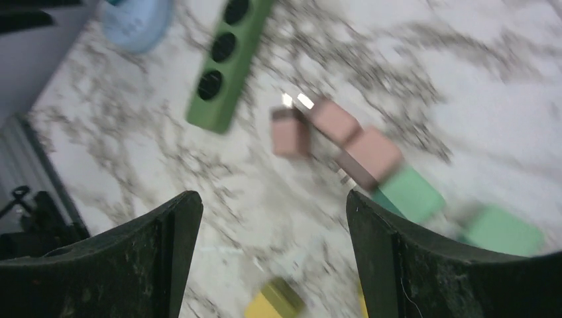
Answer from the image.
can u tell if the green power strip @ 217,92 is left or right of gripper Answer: left
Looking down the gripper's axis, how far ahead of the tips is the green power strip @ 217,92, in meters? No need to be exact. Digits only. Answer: 0.18
